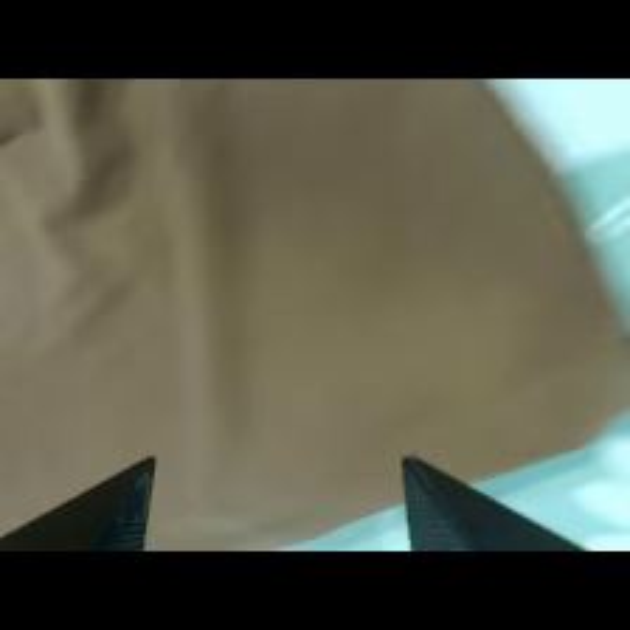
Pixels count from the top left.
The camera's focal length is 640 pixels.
Can you tell me which is farther away, the spot at pixel (x=277, y=136) or the spot at pixel (x=490, y=232)? The spot at pixel (x=277, y=136), I'd say.
Tell which is farther away: the spot at pixel (x=215, y=336) or the spot at pixel (x=468, y=288). The spot at pixel (x=215, y=336), I'd say.
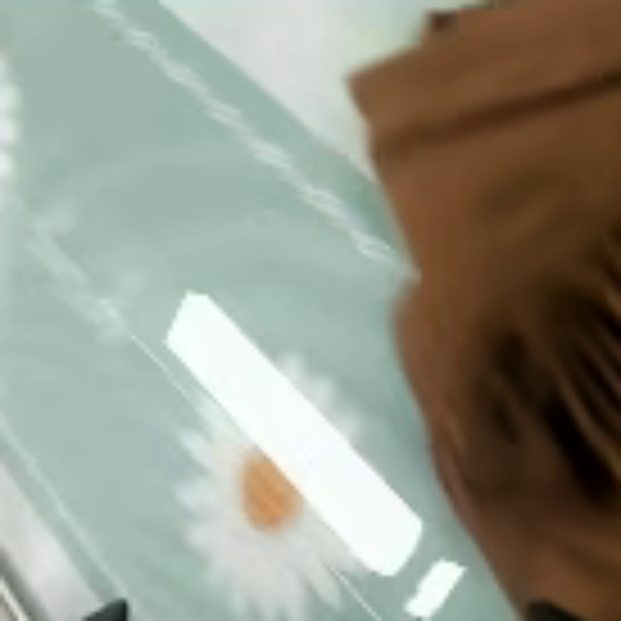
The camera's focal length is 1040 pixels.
Can you tell me which is farther away, the spot at pixel (x=242, y=97) or the spot at pixel (x=52, y=247)? The spot at pixel (x=52, y=247), I'd say.
Tell which is farther away: the spot at pixel (x=451, y=197) or the spot at pixel (x=151, y=469). The spot at pixel (x=151, y=469), I'd say.
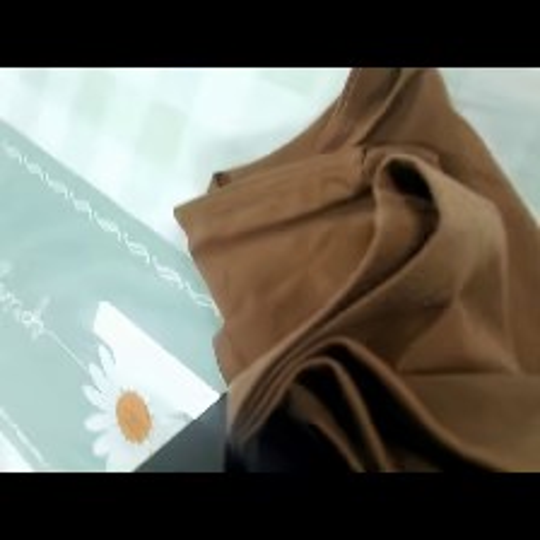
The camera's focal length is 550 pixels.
Can you tell me which is farther away, the spot at pixel (x=107, y=329) or the spot at pixel (x=201, y=97)? The spot at pixel (x=107, y=329), I'd say.
Tell which is farther away: the spot at pixel (x=63, y=394) or the spot at pixel (x=126, y=198). The spot at pixel (x=63, y=394), I'd say.
